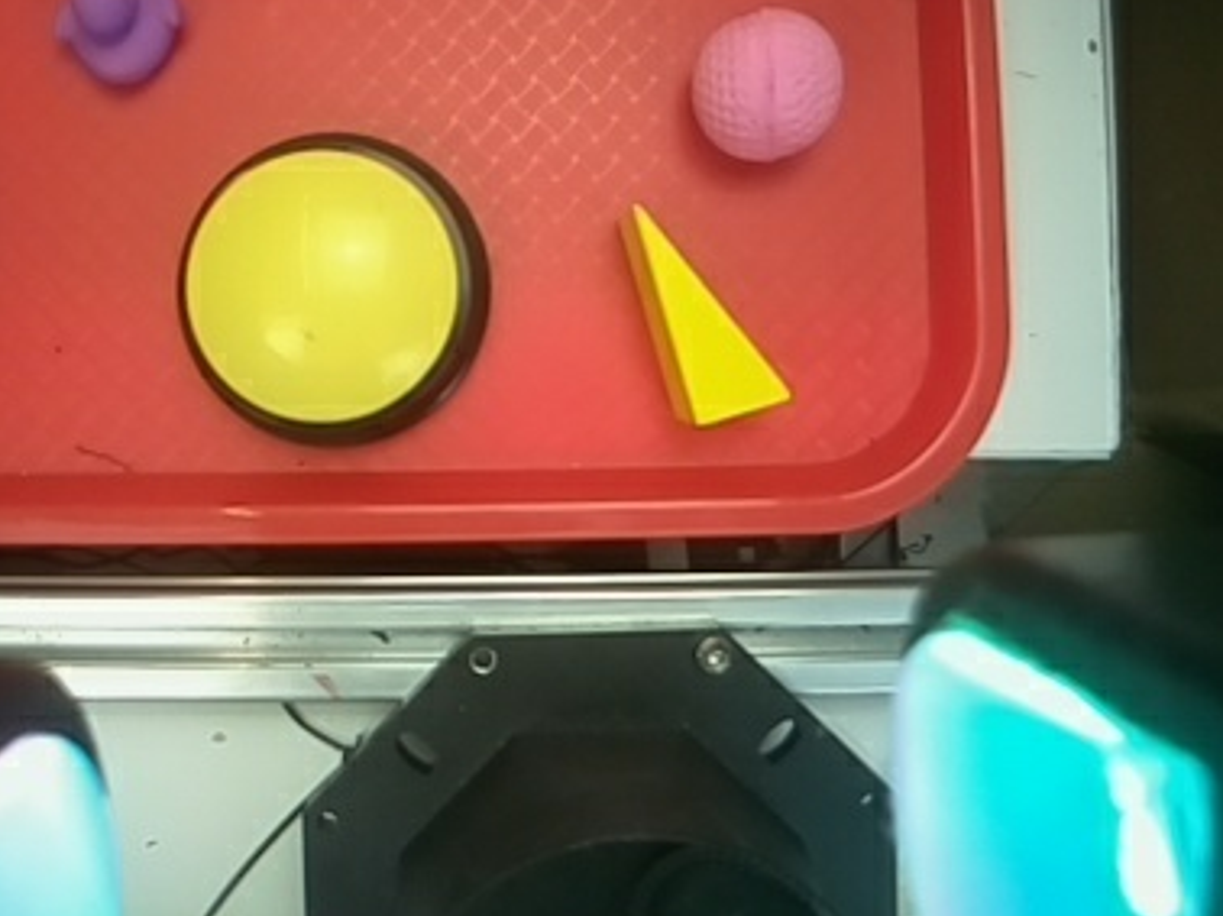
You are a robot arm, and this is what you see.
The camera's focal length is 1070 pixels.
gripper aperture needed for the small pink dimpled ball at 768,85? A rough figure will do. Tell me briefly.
Best guess: 0.04 m.
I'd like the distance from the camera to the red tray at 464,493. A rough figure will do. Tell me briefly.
Approximately 0.30 m.
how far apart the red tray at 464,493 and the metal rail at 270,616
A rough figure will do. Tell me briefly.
Looks like 0.07 m.
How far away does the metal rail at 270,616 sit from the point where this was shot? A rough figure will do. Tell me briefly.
Roughly 0.30 m.
